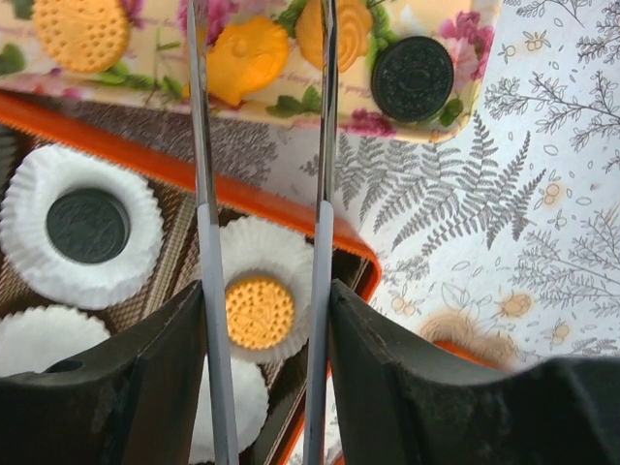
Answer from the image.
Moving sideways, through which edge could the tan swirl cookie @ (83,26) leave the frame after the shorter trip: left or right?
left
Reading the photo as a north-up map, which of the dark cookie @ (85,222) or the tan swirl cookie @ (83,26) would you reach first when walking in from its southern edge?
the dark cookie
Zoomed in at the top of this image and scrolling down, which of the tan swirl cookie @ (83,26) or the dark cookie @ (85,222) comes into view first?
the tan swirl cookie
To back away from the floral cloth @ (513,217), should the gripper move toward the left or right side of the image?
left
